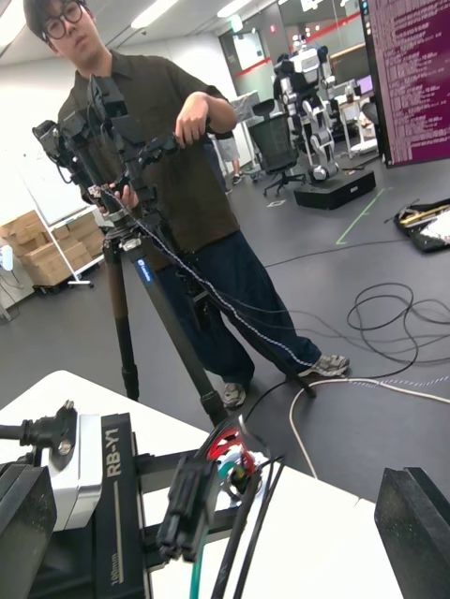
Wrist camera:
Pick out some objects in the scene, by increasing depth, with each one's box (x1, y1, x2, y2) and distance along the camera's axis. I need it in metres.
- black tripod: [37, 78, 315, 425]; 0.722 m
- black eyeglasses: [44, 1, 82, 40]; 1.031 m
- large monitor: [359, 0, 450, 167]; 1.187 m
- black tool bag: [394, 198, 450, 253]; 2.334 m
- whiteboard: [17, 141, 86, 226]; 4.236 m
- cardboard box: [15, 220, 46, 245]; 4.293 m
- cardboard box: [0, 211, 41, 238]; 4.298 m
- cardboard box: [22, 242, 62, 265]; 4.309 m
- cardboard box: [52, 226, 70, 241]; 4.387 m
- black office chair: [248, 100, 307, 197]; 4.433 m
- cardboard box: [24, 262, 71, 286]; 4.452 m
- large monitor: [330, 44, 370, 85]; 4.504 m
- cardboard box: [65, 242, 91, 266]; 4.537 m
- cardboard box: [68, 213, 98, 241]; 4.573 m
- cardboard box: [80, 229, 104, 257]; 4.658 m

